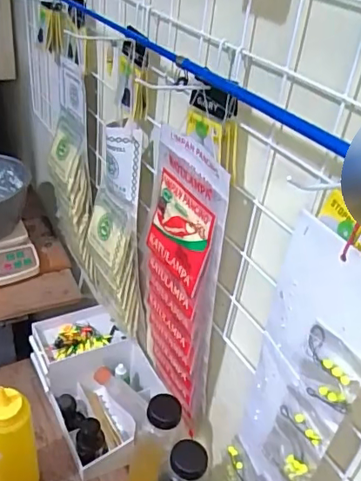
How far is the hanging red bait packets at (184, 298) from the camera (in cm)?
58.8
